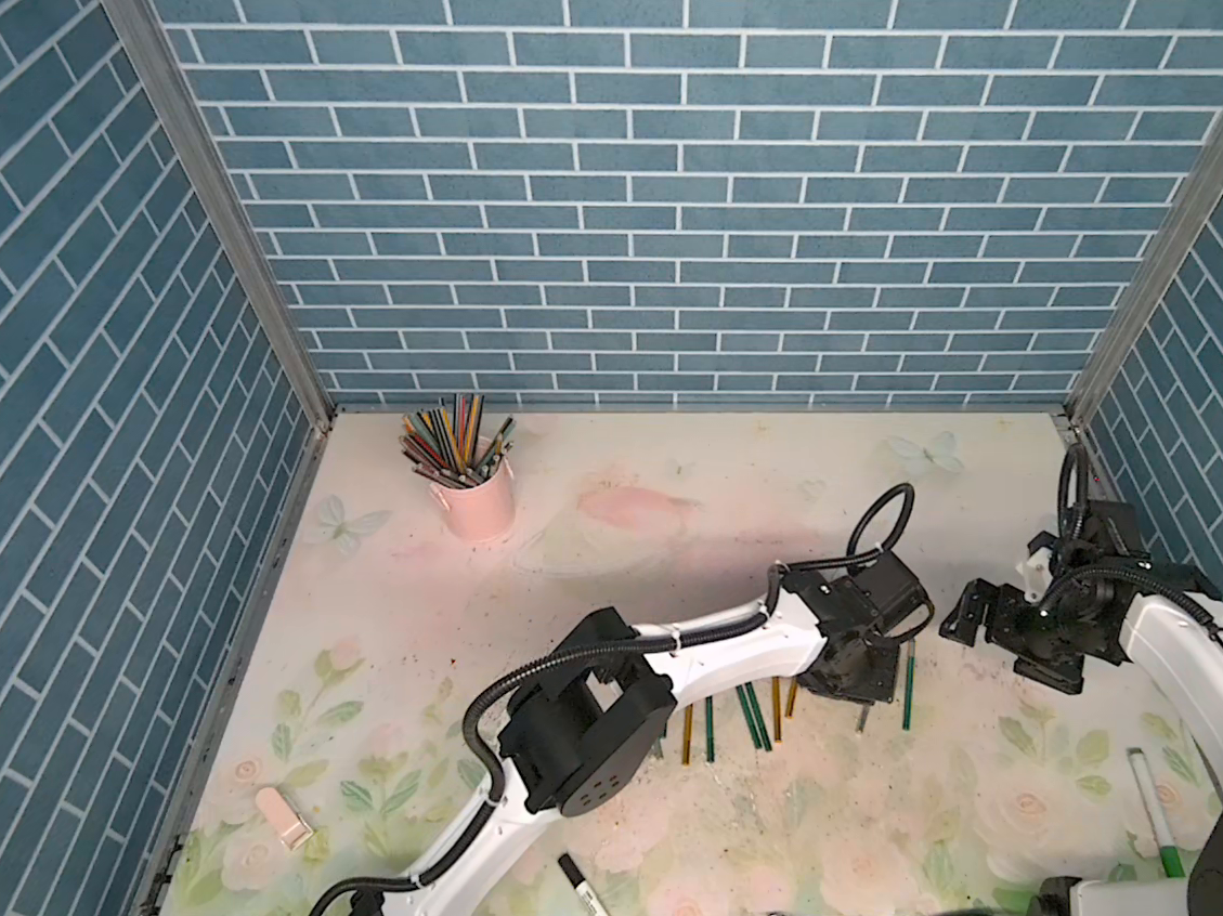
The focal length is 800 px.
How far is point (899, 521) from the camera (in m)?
0.782
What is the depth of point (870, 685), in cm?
82.7
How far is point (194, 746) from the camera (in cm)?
94.3
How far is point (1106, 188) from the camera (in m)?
0.997
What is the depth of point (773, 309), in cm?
112.9
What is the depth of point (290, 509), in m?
1.172
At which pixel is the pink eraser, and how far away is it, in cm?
(289, 826), 81.5 cm
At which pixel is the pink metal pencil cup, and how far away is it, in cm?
(483, 511), 102.4 cm
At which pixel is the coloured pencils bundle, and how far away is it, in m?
(443, 440), 1.000 m
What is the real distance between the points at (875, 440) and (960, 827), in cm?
56.1
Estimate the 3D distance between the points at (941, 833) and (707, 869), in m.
0.251
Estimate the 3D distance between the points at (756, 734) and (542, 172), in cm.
71.5
